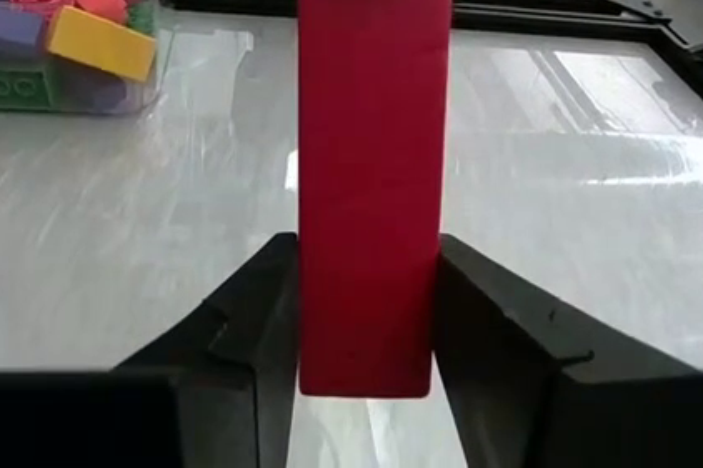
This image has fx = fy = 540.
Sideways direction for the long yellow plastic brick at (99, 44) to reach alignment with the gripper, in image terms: right.
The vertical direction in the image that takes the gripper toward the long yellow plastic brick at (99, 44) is up.
